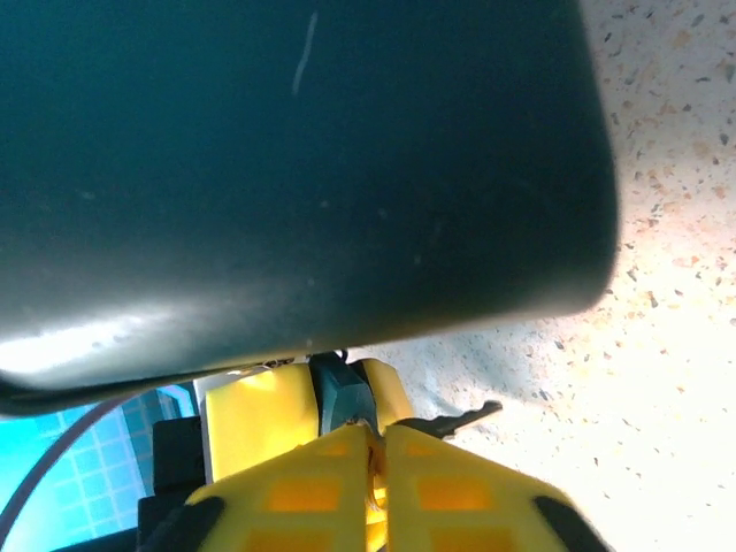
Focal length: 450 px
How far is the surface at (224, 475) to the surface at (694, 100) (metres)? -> 0.139
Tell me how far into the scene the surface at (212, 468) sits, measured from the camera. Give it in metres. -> 0.112
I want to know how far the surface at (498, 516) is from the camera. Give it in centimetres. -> 5.9
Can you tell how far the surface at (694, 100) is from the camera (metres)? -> 0.100
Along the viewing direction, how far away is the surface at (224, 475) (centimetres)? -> 10.8
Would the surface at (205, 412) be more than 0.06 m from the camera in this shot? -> Yes.
